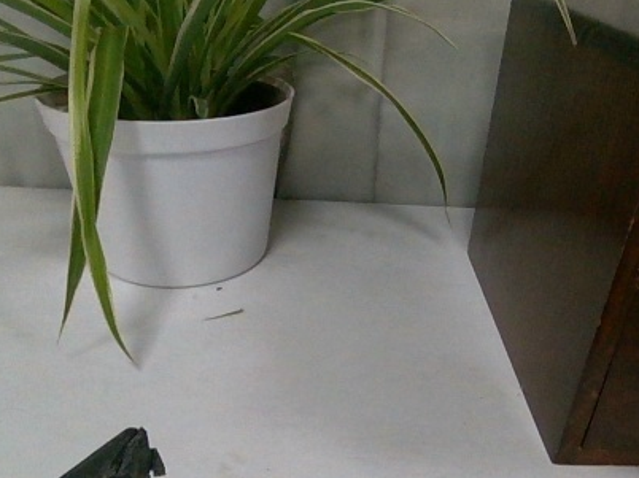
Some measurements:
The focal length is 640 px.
Q1. Determine how far the end effector tips are from the plant pot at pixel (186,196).
A1. About 36.7 centimetres straight-line.

